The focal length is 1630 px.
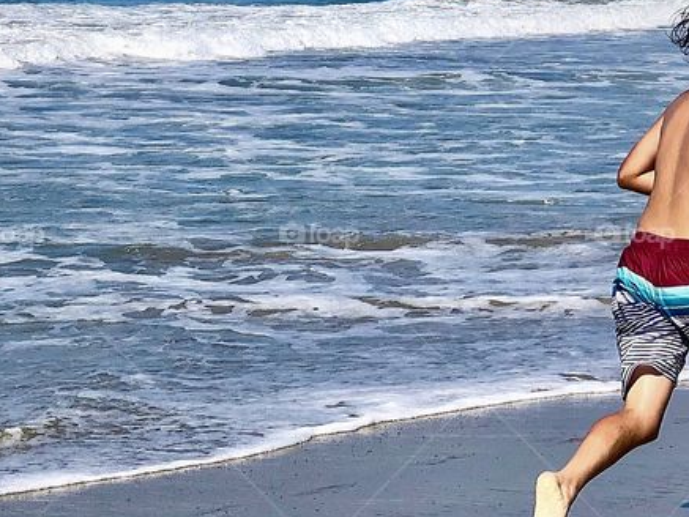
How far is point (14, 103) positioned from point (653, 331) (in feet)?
48.2

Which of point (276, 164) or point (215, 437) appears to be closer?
point (215, 437)

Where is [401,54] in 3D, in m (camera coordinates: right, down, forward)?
(0.88, -3.17, 25.58)

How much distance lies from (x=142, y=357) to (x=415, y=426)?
1642mm

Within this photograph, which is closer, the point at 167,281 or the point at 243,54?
the point at 167,281

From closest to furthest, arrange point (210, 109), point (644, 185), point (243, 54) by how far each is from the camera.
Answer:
point (644, 185) < point (210, 109) < point (243, 54)

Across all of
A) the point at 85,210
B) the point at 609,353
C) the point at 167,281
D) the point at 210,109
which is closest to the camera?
the point at 609,353

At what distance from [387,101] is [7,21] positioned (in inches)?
395

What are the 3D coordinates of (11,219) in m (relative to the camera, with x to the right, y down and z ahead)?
(-2.24, -0.26, 10.95)

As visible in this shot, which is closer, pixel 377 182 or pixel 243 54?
pixel 377 182

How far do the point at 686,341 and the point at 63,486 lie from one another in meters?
2.40

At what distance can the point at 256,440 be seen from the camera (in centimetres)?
634

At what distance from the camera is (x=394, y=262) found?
9.97 meters

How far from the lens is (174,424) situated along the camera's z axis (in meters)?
6.54

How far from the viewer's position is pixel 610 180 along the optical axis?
13.1 m

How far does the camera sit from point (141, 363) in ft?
24.5

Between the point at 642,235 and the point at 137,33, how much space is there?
22.1 metres

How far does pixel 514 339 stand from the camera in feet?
26.3

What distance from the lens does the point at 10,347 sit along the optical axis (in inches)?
302

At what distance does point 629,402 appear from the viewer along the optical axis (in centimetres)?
445

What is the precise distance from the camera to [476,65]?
77.3 ft

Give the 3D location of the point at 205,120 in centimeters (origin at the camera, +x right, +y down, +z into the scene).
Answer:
(-145, -144, 1707)

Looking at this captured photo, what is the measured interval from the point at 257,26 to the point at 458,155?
46.2 feet
